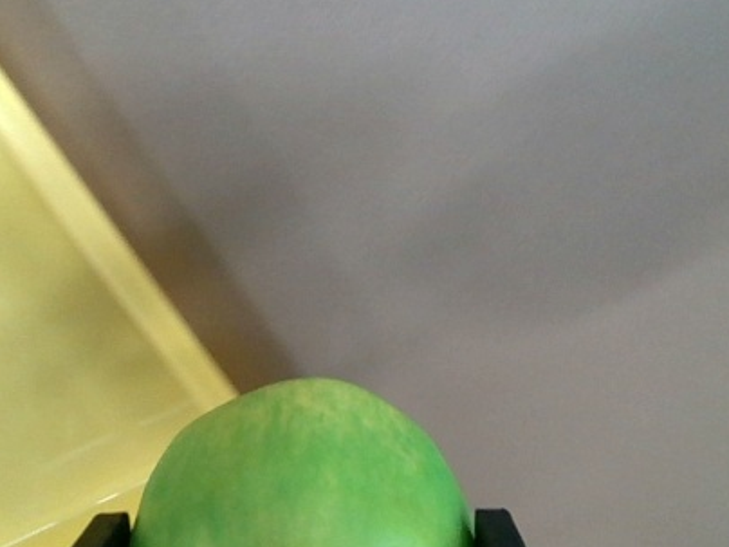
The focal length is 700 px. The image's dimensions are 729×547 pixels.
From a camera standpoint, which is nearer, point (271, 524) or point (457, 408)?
point (271, 524)

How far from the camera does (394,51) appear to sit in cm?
25.7

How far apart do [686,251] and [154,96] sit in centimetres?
22.5

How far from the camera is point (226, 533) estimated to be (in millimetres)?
126

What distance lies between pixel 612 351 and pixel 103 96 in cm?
23.9

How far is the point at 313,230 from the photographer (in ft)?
0.932

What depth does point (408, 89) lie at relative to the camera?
263mm

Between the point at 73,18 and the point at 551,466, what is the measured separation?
0.935 feet

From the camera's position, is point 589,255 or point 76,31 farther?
point 589,255

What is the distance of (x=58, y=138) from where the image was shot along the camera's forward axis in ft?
0.863

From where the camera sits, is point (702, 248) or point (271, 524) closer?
point (271, 524)

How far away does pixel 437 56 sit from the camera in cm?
25.9

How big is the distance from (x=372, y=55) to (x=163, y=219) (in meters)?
0.104

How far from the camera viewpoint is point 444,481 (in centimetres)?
14.8

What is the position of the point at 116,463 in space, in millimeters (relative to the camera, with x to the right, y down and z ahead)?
(-116, 88, 321)

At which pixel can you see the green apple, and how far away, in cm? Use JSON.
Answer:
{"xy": [298, 537], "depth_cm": 12.3}

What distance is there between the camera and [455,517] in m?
0.143

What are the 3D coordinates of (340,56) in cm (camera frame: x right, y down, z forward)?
(-0.9, -8.0, 25.7)
